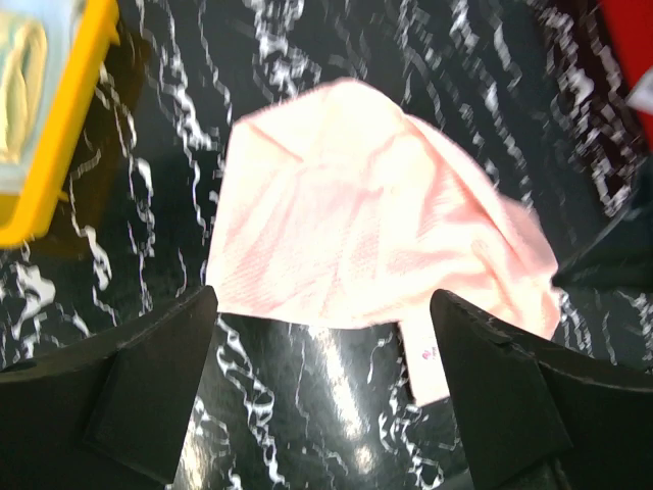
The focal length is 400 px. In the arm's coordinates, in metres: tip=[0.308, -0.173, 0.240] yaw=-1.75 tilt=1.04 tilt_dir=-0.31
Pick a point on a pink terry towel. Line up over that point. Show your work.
Pink terry towel: pixel (354, 213)
Spot straight below the gripper: (270, 307)
Offset right in the image: about 0.078 m
Offset up in the image: about 0.091 m
Image right, in the arm's axes = (cos(yaw), sin(yaw)) = (cos(-1.75), sin(-1.75)) = (-0.178, -0.984)
Image up, in the arm's axes = (-sin(yaw), cos(yaw)) = (0.984, -0.178)
Move = offset right * image right + offset up * image up = 0.078 * (-0.178, -0.984) + 0.091 * (0.984, -0.178) = (0.076, -0.093) m
Target = tip + move = (0.308, -0.173) + (0.076, -0.093) = (0.384, -0.266) m
Distance to move = sqrt(0.076^2 + (-0.093)^2) = 0.120 m
Lined up to begin with (within 0.02 m)? 0.120 >= 0.02, so no
